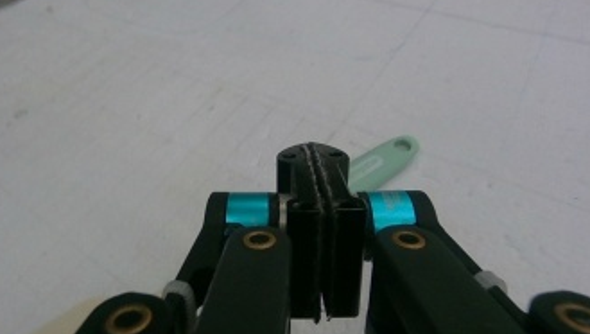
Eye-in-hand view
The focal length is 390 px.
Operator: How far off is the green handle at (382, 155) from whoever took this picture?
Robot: 19.3 centimetres
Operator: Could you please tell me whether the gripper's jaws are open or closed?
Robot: Closed
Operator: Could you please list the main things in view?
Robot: A black gripper, a pale green handle, a whitish surface
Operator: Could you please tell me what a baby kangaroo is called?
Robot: A joey
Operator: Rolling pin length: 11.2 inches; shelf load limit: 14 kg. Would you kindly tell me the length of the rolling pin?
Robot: The rolling pin is 11.2 inches long.
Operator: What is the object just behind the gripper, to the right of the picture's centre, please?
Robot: It is a pale green handle with a hole near its rounded end.
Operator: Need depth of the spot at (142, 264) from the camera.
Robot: 16.4 centimetres
